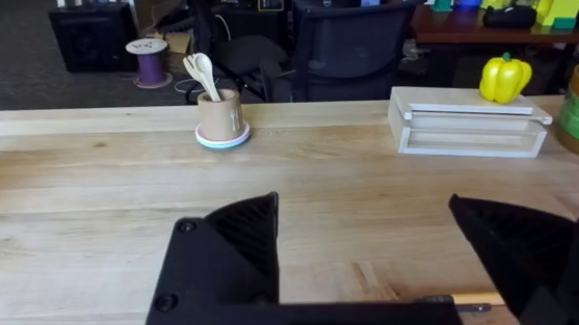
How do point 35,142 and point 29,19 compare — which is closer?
point 35,142

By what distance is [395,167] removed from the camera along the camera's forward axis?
46.0 cm

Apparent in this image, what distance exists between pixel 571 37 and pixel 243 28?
1687 millimetres

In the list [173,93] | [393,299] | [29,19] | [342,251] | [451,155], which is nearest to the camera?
[393,299]

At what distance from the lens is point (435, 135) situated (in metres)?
0.514

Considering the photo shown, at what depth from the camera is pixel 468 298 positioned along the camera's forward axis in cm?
31.7

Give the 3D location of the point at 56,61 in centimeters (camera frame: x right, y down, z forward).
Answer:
(-169.3, -73.3, 273.8)

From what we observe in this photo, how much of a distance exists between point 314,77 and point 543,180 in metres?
0.781

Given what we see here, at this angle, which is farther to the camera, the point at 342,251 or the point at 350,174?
the point at 350,174

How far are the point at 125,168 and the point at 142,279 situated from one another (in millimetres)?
169

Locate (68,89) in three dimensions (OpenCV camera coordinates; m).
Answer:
(-1.416, -0.465, 2.406)

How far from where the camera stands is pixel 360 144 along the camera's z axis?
497mm

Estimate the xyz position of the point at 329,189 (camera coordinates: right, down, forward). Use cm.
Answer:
(4.5, 3.1, 42.8)

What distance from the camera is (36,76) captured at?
2.555m

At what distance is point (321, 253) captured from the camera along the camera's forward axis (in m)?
0.359

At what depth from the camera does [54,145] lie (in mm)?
493

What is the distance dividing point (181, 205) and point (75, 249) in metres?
0.108

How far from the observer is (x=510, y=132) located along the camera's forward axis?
20.28 inches

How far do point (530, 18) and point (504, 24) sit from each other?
8.6 centimetres

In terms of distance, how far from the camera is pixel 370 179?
443 mm

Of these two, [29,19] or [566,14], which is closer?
[566,14]

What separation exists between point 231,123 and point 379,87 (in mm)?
816

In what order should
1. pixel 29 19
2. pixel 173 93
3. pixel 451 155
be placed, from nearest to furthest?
pixel 451 155
pixel 173 93
pixel 29 19
